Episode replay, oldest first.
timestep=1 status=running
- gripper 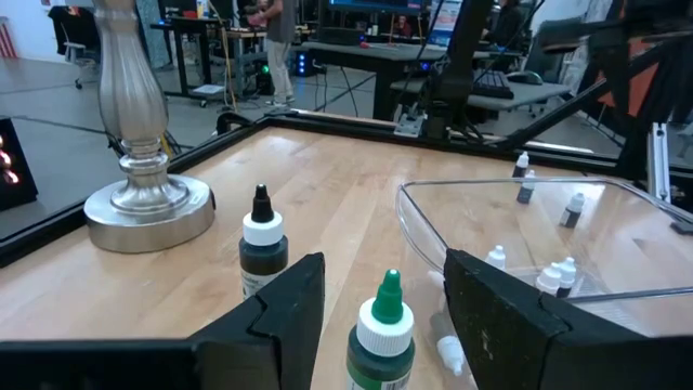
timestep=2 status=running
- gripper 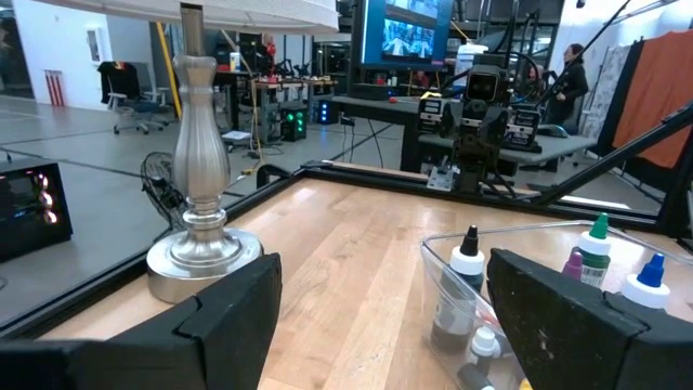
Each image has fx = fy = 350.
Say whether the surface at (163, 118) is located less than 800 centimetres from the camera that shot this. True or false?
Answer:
true
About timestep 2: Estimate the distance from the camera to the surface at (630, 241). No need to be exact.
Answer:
59 centimetres
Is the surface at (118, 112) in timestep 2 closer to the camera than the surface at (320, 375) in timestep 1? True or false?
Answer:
false
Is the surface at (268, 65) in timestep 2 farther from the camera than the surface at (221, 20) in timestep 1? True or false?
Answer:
true
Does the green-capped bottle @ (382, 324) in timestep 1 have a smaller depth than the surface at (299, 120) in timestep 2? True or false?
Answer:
true
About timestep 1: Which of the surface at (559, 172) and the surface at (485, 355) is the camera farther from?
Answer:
the surface at (559, 172)
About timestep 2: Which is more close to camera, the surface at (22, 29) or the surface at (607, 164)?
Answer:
the surface at (607, 164)
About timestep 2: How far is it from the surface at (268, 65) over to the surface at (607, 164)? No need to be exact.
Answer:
389 centimetres
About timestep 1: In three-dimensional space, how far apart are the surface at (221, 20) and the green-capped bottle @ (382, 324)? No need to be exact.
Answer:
382 centimetres
